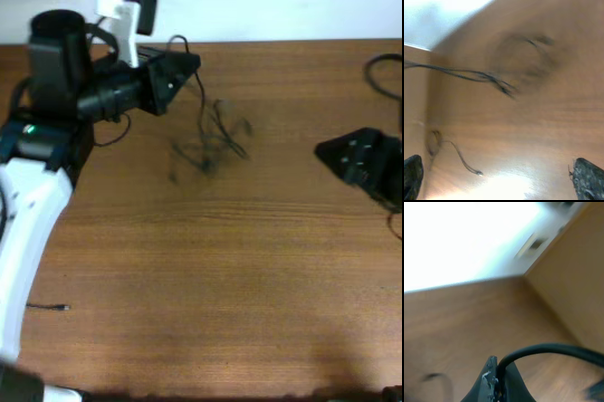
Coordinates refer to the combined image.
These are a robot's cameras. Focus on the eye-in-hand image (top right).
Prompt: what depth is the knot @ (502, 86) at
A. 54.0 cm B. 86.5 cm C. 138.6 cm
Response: A. 54.0 cm

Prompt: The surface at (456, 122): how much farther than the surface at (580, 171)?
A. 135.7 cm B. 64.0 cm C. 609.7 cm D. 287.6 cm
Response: B. 64.0 cm

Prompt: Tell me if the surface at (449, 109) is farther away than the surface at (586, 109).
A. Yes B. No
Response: A. Yes

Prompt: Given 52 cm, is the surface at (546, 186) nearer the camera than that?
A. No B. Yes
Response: B. Yes

